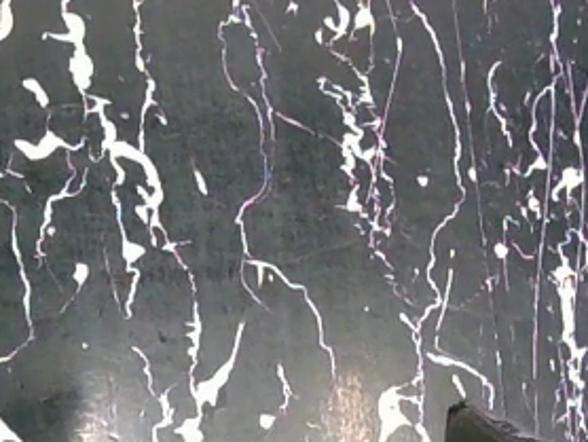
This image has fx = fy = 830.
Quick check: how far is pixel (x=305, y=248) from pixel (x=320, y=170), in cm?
3.4 centimetres
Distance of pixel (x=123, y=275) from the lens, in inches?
11.8 inches
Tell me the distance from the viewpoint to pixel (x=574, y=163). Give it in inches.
16.1 inches
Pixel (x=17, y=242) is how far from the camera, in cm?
28.4 centimetres
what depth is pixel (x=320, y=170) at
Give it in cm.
34.5 centimetres
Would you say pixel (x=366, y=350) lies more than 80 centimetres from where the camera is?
no
